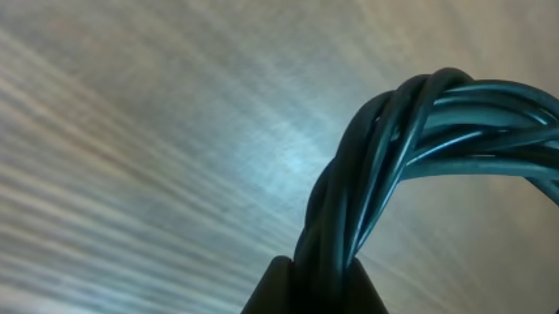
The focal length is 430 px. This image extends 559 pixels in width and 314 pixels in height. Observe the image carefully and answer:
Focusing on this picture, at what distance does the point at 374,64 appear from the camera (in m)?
0.264

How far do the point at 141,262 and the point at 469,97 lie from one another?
0.197 metres

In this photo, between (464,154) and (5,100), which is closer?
(464,154)

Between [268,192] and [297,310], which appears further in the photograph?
[268,192]

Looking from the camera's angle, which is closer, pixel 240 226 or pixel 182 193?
pixel 182 193

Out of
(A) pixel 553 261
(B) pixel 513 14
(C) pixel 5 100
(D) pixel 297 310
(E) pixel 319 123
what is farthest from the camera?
(A) pixel 553 261

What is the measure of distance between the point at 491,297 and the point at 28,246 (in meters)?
0.491

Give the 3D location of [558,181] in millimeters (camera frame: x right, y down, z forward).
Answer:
(73, 7, 104)

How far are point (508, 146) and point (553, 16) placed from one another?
1.083 ft

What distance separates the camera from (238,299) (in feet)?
0.934

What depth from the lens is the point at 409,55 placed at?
277mm

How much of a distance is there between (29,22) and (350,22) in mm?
159

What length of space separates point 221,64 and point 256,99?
2.9 cm

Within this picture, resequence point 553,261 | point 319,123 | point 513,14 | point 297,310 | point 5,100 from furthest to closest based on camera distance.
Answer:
point 553,261 > point 513,14 > point 319,123 > point 5,100 > point 297,310

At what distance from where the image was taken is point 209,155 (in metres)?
0.232

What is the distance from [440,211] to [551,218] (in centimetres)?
24.3

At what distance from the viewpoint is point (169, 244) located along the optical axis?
0.242m

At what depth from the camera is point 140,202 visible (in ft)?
0.733

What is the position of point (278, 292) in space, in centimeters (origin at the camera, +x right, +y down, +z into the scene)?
(0.0, 2.4, 7.7)

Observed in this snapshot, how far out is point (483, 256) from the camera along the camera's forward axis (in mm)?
448

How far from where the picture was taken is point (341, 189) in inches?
3.60

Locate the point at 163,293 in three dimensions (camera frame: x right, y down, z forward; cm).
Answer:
(-6.5, 7.8, 25.4)

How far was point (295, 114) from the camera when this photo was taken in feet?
0.819
